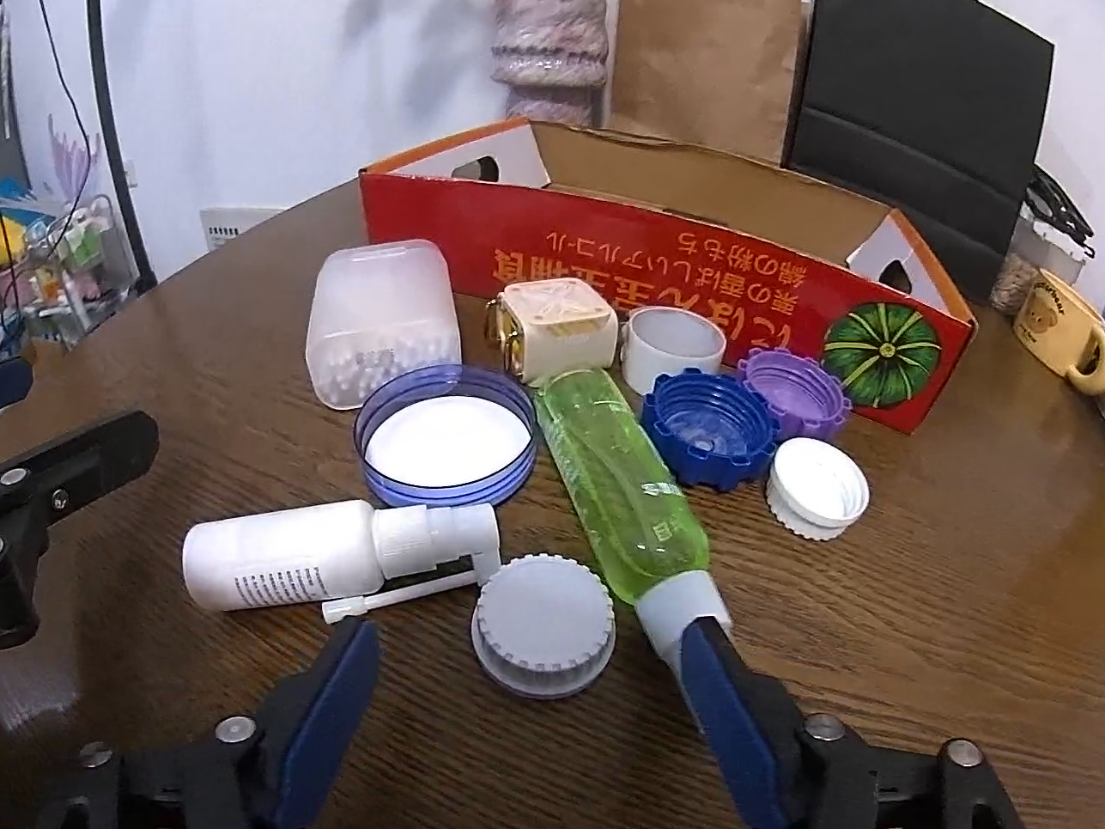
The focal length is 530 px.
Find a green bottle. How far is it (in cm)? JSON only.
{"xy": [650, 545], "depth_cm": 14.0}
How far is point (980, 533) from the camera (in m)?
0.177
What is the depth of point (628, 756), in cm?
12.5
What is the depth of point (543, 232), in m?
0.233
